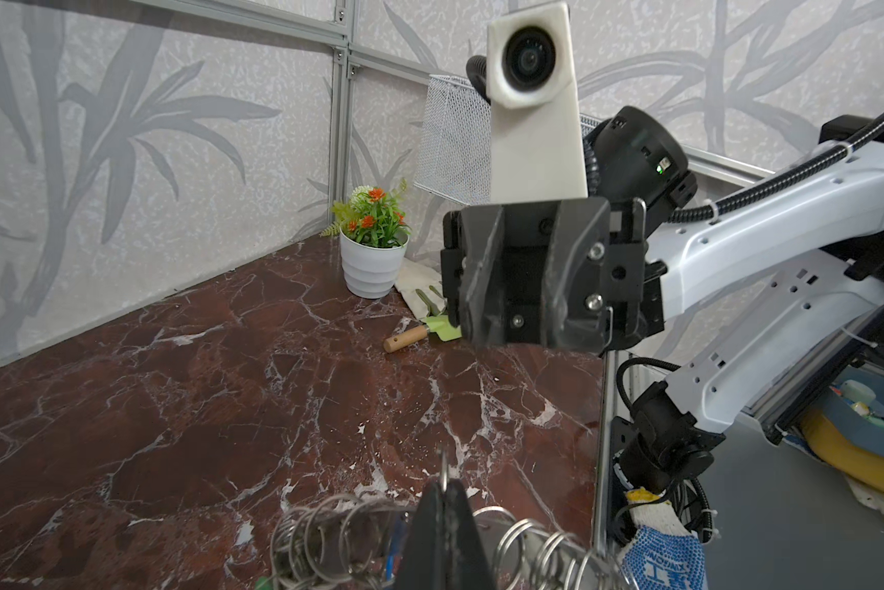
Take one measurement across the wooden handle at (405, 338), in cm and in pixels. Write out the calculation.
Actual size ≈ 8.5 cm
Edges: (384, 347), (428, 329)
Apparent size = √((428 - 384)² + (347 - 329)²) = 48 px
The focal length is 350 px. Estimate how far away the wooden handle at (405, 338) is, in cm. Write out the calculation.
Depth = focal length × actual size / apparent size = 350 × 8.5 / 48 = 62.0 cm
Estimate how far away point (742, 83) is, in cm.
51.2
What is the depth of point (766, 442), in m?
0.62
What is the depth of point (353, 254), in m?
0.62
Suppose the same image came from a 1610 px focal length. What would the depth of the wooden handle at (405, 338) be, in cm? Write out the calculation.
Depth = focal length × actual size / apparent size = 1610 × 8.5 / 48 = 285.1 cm
